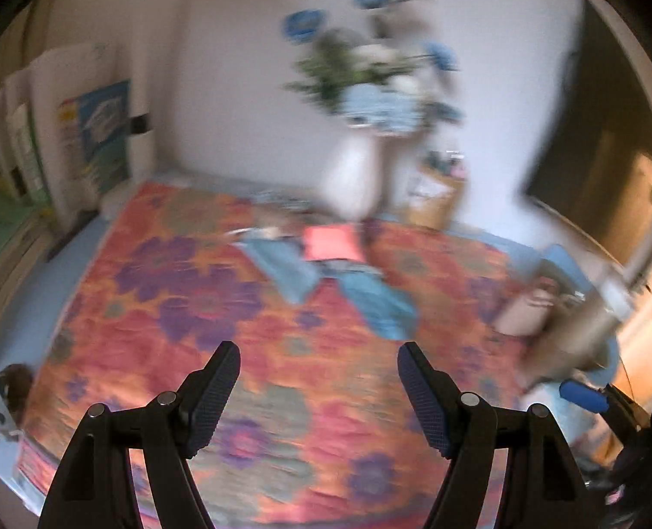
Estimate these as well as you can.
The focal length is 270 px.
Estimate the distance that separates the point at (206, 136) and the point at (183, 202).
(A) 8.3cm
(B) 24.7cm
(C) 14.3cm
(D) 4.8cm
C
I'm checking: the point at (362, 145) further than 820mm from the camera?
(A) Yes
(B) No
B
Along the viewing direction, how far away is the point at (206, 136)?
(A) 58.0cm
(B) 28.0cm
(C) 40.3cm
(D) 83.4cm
C
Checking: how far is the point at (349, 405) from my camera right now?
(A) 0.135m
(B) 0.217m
B
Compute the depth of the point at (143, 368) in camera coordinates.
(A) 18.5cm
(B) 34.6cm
A
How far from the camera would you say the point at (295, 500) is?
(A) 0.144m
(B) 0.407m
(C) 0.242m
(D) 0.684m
A
